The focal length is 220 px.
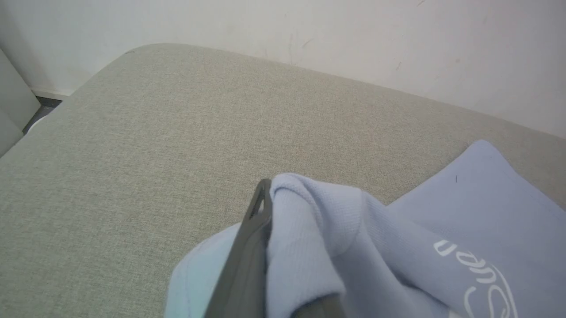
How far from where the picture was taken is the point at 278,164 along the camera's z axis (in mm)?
226

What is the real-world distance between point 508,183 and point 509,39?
1.383 ft

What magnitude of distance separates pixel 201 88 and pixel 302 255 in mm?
292

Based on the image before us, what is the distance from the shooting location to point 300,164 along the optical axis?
23.1cm

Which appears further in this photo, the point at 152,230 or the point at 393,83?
the point at 393,83

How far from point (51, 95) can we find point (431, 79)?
4.081ft

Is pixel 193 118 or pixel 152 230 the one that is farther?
pixel 193 118

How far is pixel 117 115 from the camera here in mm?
249

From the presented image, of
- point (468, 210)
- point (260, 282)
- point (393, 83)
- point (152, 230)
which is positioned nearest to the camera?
point (260, 282)

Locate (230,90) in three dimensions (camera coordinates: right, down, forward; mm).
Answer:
(-72, -90, 307)

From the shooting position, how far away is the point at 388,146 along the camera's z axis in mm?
271

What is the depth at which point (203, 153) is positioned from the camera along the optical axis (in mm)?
222

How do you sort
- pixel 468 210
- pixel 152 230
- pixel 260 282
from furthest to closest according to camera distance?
pixel 468 210 → pixel 152 230 → pixel 260 282

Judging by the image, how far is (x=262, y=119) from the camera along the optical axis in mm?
272

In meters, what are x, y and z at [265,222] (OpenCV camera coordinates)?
(-0.005, 0.023, 0.075)

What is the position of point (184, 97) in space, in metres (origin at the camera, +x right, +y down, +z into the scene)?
(-0.127, -0.075, 0.284)

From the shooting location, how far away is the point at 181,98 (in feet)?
0.92

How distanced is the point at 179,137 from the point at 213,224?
4.31 inches

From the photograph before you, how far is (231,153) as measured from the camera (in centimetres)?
22.7

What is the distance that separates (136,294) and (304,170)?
166 millimetres

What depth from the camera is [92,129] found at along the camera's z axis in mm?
232

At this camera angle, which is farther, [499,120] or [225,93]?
[499,120]

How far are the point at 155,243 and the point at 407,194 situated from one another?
23.3 cm
